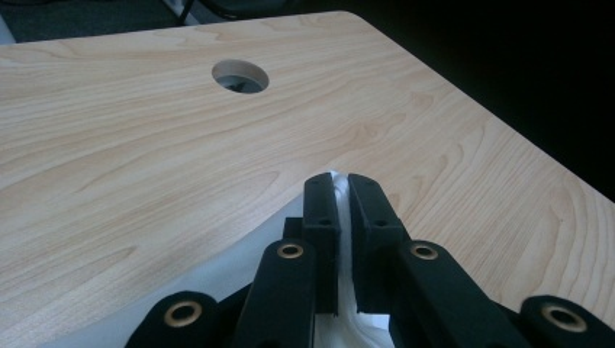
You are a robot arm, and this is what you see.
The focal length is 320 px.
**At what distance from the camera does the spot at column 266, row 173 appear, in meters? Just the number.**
0.216

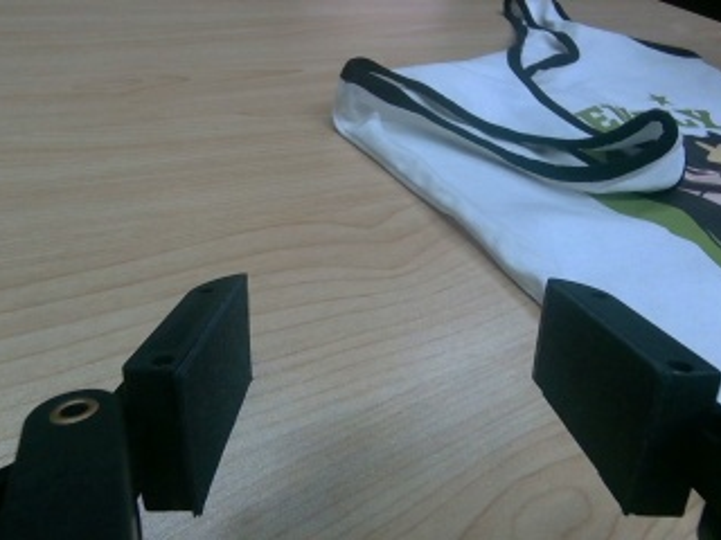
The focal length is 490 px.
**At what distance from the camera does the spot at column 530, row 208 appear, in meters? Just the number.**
0.216

